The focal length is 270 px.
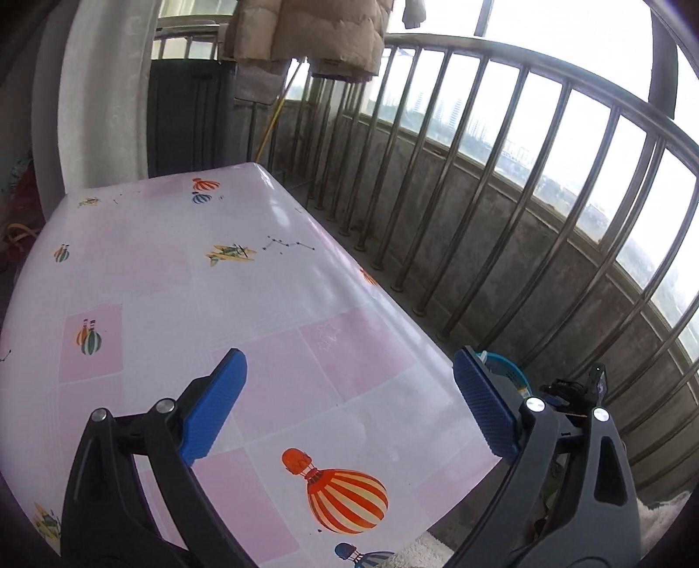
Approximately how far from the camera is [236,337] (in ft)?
0.821

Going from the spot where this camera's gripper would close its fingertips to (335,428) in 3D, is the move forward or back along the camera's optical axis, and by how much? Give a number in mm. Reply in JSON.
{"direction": "forward", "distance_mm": 73}

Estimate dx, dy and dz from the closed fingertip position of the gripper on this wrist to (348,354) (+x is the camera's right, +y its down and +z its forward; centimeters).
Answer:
(-0.2, 4.2, 13.8)

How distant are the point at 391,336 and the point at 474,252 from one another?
69.4cm

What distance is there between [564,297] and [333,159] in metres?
1.318

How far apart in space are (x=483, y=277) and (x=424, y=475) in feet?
2.424

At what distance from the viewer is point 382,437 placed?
20.5 cm

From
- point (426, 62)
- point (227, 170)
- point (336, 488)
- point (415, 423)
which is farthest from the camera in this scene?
point (426, 62)

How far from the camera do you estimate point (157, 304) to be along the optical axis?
249mm

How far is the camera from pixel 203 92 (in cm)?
65.9

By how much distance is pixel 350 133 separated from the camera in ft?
4.018

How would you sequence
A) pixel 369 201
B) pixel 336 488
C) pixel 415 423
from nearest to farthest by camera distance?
pixel 336 488, pixel 415 423, pixel 369 201

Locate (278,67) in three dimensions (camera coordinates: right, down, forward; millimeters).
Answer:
(-239, -709, 663)

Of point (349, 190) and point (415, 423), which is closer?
point (415, 423)

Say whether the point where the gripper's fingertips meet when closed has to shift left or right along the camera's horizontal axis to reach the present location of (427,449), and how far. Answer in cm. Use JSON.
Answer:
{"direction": "right", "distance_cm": 7.0}

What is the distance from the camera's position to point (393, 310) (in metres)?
0.335

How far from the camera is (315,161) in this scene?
155.7 cm

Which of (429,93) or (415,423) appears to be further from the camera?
(429,93)

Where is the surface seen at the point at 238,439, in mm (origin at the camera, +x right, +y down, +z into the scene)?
(-90, 129, 175)

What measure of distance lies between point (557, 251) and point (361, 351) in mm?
657

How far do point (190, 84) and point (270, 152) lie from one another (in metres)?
0.972

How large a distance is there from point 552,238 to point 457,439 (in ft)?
2.289

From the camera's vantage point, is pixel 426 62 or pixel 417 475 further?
pixel 426 62

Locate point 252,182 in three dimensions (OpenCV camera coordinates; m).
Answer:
(-0.219, -0.217, 0.544)

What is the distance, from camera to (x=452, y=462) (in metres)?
0.190

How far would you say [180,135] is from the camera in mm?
713

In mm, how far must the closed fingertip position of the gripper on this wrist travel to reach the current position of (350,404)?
123
